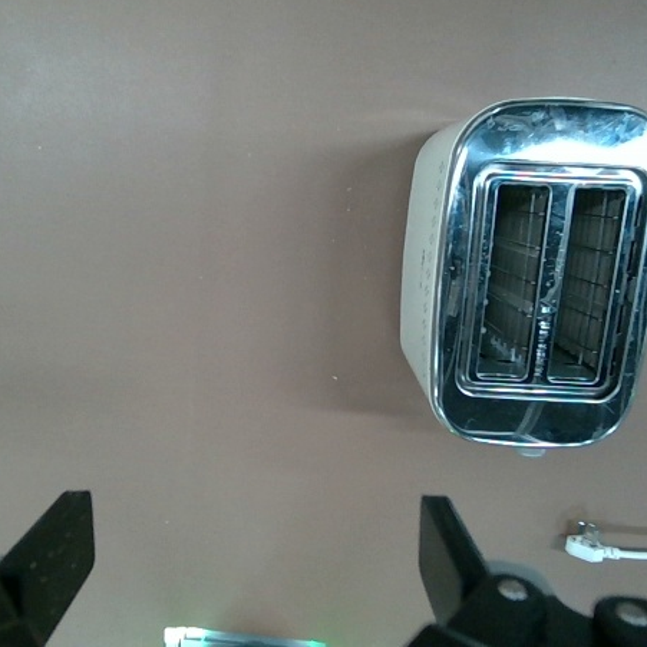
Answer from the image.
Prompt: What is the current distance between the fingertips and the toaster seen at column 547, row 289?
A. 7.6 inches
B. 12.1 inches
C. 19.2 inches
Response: B

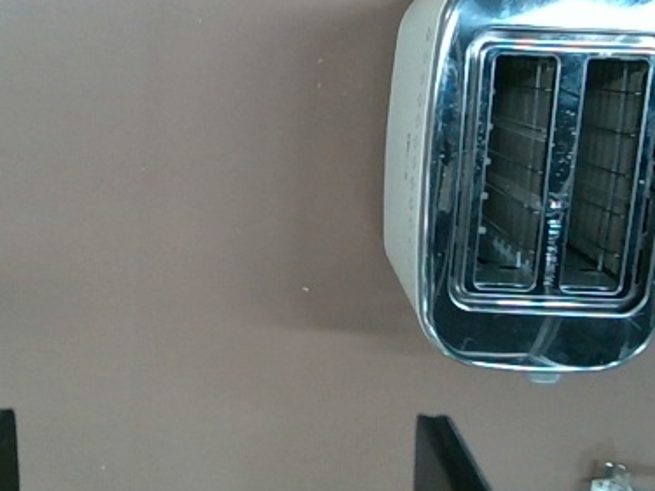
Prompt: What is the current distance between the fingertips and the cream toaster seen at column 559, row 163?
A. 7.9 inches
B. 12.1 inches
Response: B

